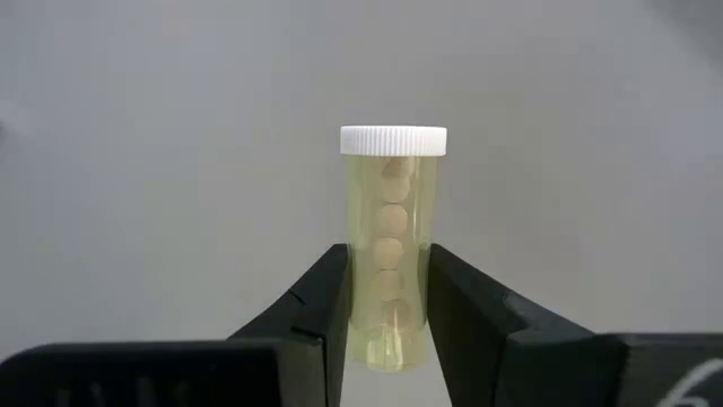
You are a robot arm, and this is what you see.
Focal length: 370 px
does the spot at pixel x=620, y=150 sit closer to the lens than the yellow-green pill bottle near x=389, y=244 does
no

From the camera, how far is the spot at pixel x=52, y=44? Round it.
0.24 m

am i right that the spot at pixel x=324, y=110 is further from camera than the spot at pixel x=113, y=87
no

